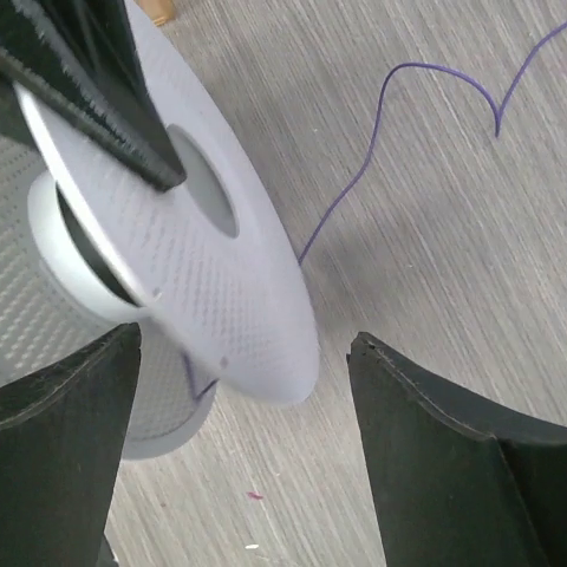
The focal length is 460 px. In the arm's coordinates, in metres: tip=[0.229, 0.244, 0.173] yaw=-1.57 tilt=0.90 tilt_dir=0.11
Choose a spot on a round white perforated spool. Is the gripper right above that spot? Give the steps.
Round white perforated spool: at (229, 295)
Where the gripper would land: (242, 338)
Gap right in the image ≈ -0.007 m
Gap up in the image ≈ 0.014 m
Image right, in the arm's axes = (cos(yaw), sin(yaw)) = (cos(-1.57), sin(-1.57)) = (0.001, -1.000)
Image up, in the arm's axes = (-sin(yaw), cos(yaw)) = (1.000, 0.001)
Move = gap right × image right + gap up × image up = -0.007 × (0.001, -1.000) + 0.014 × (1.000, 0.001) = (0.014, 0.007) m
New position = tip + move = (0.229, 0.244) + (0.014, 0.007) = (0.243, 0.251) m
Length of the move = √(0.014² + 0.007²) = 0.016 m
Lined up (within 0.02 m)? 0.016 < 0.02, so yes
